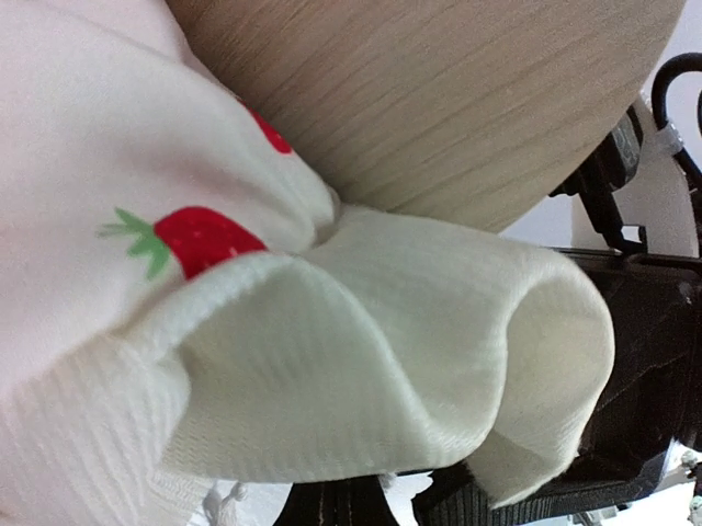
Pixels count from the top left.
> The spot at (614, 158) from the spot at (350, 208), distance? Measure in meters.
Estimated: 0.07 m.
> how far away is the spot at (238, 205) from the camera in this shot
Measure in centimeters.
Maybe 5 cm.
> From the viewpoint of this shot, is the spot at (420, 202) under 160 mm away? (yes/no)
yes
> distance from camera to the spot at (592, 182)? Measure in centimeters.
Estimated at 8 cm.
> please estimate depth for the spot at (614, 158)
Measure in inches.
About 3 in from the camera.
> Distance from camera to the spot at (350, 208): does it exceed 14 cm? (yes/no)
no
